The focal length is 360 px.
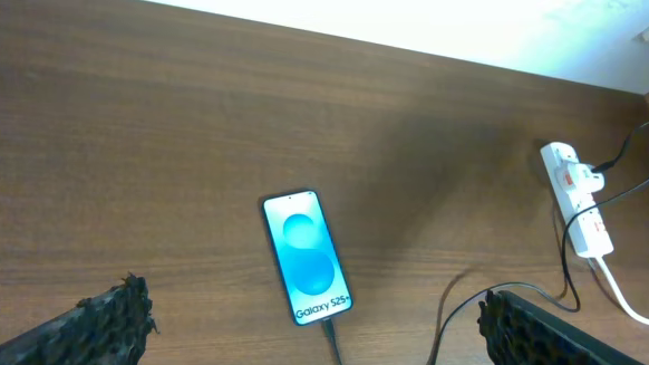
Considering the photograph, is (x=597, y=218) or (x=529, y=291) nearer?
(x=529, y=291)

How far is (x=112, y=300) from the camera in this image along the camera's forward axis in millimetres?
84

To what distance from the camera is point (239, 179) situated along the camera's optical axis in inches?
18.55

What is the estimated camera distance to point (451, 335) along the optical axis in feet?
1.548

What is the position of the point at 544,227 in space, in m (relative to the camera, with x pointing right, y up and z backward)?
(0.367, -0.074, -0.601)

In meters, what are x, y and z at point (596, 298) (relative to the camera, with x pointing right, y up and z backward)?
(0.431, -0.184, -0.573)

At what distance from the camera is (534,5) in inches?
23.90

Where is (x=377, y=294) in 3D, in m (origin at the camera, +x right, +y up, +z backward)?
(0.068, -0.143, -0.465)

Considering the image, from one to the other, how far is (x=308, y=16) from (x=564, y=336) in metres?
0.607

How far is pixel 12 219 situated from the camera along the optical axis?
1.227 ft

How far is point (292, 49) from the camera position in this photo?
0.591 metres

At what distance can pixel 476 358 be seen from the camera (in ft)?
1.539

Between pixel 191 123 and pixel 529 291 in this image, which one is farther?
pixel 529 291

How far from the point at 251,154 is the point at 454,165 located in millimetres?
330

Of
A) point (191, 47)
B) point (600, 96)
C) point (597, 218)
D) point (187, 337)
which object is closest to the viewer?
point (187, 337)

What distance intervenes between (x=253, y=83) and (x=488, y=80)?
472mm

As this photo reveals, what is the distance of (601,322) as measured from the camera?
557 millimetres

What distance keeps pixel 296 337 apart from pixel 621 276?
0.571 meters

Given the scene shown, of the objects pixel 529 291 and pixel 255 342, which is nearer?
pixel 255 342

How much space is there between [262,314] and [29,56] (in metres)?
0.434

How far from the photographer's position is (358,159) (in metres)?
0.542

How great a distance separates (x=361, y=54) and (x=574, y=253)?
0.492m

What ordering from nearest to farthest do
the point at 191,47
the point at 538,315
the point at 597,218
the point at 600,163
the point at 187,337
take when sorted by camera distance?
the point at 538,315 < the point at 187,337 < the point at 191,47 < the point at 597,218 < the point at 600,163
